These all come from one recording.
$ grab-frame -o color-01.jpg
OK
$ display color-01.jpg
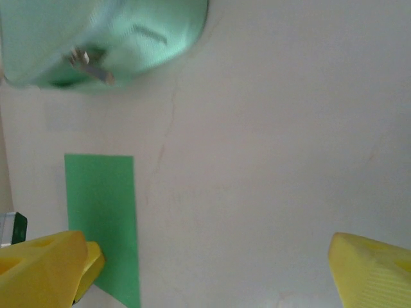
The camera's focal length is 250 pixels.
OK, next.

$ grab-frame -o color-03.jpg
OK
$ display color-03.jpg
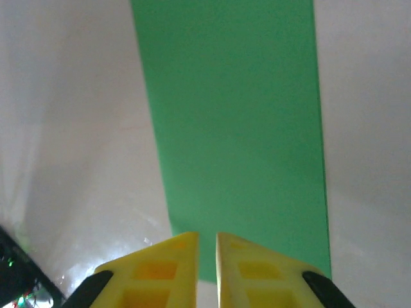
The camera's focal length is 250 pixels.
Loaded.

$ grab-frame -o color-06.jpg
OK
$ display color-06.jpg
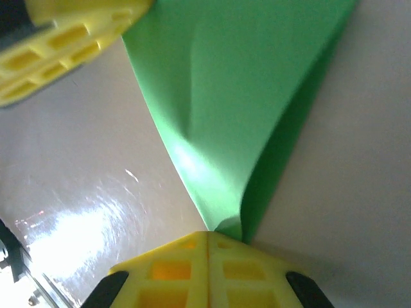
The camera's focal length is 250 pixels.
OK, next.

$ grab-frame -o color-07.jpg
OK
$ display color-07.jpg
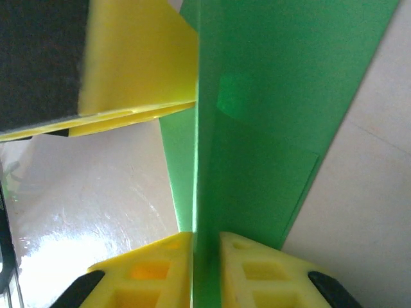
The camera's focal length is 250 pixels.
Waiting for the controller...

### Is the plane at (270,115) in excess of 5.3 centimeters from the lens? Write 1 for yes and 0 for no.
1

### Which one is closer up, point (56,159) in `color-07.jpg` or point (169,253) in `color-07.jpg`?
Point (169,253) in `color-07.jpg`

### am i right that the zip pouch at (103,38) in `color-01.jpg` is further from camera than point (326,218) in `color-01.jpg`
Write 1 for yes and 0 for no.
1

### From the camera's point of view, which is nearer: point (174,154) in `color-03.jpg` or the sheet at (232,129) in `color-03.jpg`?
The sheet at (232,129) in `color-03.jpg`

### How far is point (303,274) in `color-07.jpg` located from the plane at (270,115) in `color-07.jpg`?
5 centimeters

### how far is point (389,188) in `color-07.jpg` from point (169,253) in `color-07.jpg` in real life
6 centimeters

